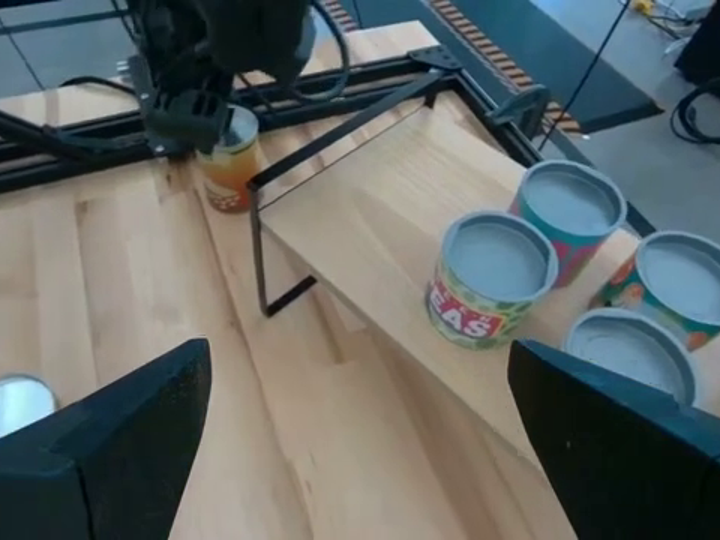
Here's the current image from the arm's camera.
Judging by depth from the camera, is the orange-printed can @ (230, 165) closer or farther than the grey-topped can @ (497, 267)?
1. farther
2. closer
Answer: 1
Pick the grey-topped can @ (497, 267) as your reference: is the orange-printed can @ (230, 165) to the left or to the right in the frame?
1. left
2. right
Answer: 1
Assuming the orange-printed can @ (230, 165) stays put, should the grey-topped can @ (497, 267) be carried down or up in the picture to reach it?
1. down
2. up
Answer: 2
